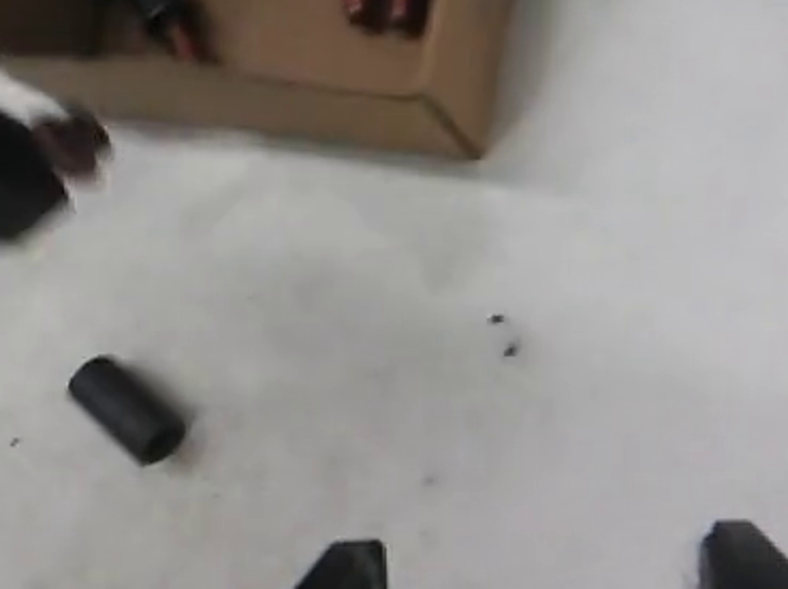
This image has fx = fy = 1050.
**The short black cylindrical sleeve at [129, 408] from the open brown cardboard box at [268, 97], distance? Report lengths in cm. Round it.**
11

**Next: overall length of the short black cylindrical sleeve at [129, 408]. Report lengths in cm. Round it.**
4

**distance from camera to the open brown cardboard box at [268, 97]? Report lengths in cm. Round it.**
29

